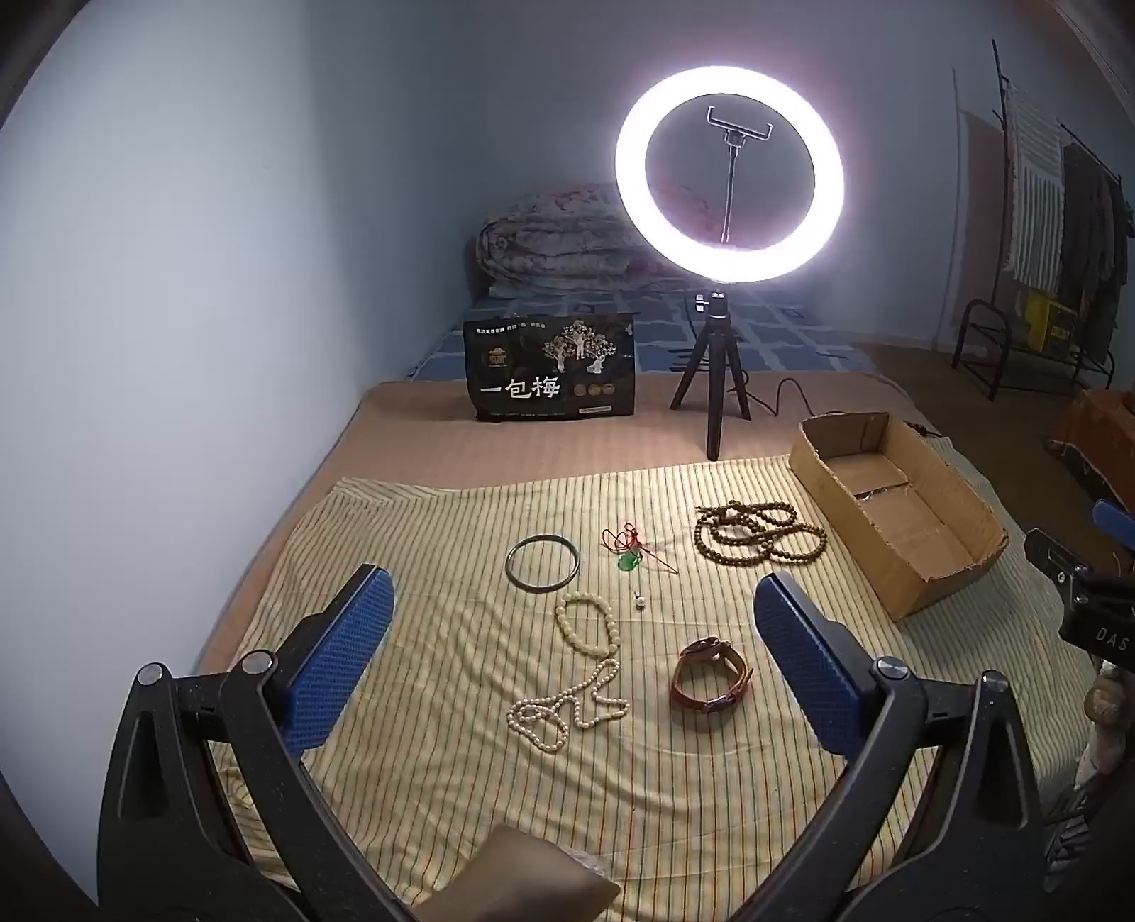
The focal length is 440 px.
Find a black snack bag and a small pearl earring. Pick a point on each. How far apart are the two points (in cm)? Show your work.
Black snack bag: pixel (554, 369), depth ≈ 59.3 cm
Small pearl earring: pixel (640, 603), depth ≈ 35.6 cm
Gap across the image ≈ 25.4 cm
Depth gap = 59.3 − 35.6 = 23.7 cm
Straight-line distance = √(gap across the image² + depth gap²) = √(25.4² + 23.7²) = 34.7 cm
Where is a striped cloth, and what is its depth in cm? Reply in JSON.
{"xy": [440, 767], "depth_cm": 24.3}
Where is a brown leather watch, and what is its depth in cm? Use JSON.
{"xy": [711, 676], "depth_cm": 29.4}
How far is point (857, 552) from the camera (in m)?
0.355
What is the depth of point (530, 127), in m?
1.286
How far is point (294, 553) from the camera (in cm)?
40.7
